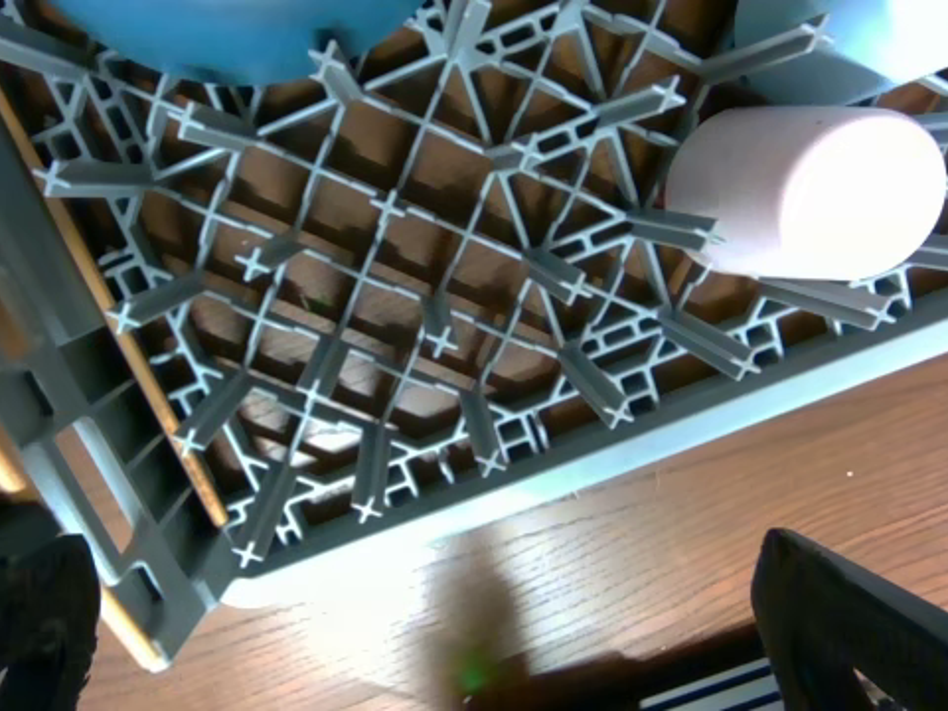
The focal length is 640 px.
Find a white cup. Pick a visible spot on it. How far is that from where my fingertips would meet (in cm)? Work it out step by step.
Where the fingertips would meet: pixel (426, 588), depth ≈ 9.5 cm
White cup: pixel (818, 178), depth ≈ 21.3 cm
Forward = object depth - fingertip depth = 21.3 - 9.5 = 11.8 cm
Right of the fingertips ≈ 13.1 cm
Down from the fingertips ≈ -9.3 cm
Distance = √(forward² + right² + down²) = √(11.8² + 13.1² + (-9.3)²) = 19.9 cm
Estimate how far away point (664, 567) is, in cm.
37.4
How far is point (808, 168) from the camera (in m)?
0.21
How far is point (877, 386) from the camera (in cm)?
35.2
